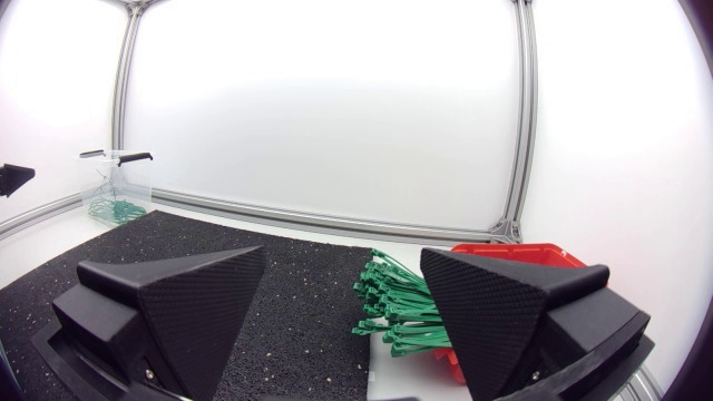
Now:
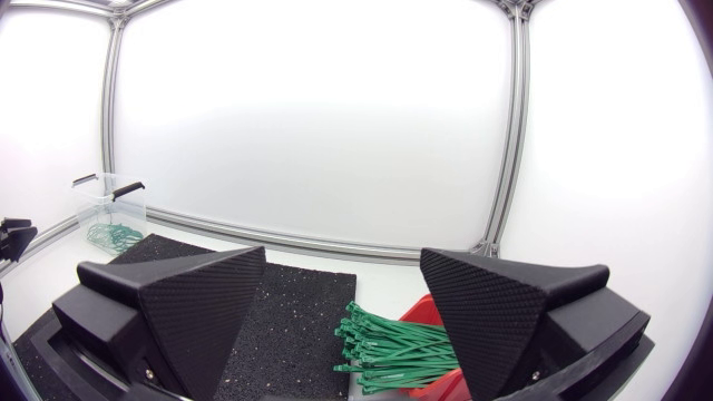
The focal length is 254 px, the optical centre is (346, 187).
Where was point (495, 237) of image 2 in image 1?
[515, 216]
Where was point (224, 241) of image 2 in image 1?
[229, 218]
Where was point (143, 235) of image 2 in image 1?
[146, 211]
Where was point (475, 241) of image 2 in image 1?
[494, 220]
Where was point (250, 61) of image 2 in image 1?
[268, 39]
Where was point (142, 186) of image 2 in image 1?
[149, 157]
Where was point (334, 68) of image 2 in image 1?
[351, 45]
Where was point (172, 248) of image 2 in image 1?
[175, 222]
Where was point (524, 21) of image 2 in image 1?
[527, 3]
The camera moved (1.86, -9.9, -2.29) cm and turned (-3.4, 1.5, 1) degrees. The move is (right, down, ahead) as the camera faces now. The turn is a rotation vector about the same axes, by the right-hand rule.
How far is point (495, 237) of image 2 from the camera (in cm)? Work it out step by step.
In image 1: (515, 216)
Lens distortion: too large to triangulate
Estimated depth ≈ 59.4 cm
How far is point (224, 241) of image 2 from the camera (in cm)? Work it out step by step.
In image 1: (229, 218)
Lens distortion: too large to triangulate
Estimated depth ≈ 64.4 cm
